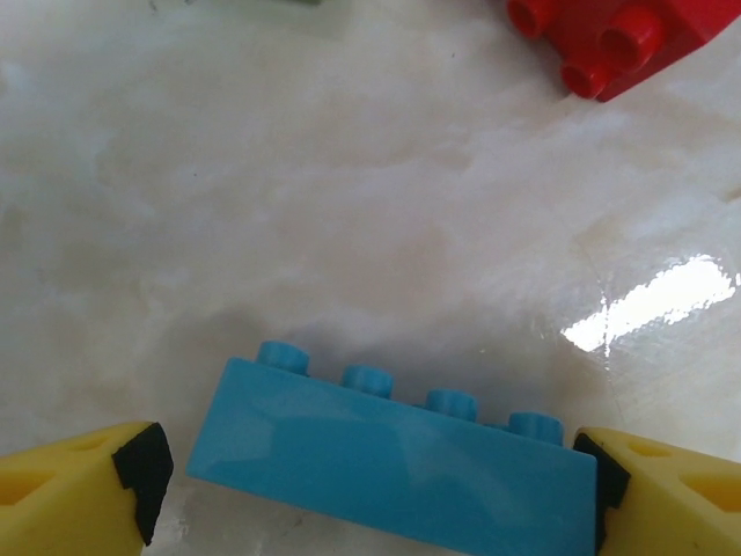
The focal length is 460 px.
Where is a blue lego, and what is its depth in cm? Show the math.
Position in the image: (423, 474)
Opposite edges: (212, 403), (594, 509)
Span in the image = sqrt((594 - 212)^2 + (509 - 403)^2) = 396 px
Physical span: about 6.4 cm
Depth = focal length * physical span / span in the image = 460 * 6.4 / 396 = 7.4 cm
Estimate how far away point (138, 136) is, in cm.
9.9
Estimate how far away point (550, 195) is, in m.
0.097
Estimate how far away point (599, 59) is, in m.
0.081
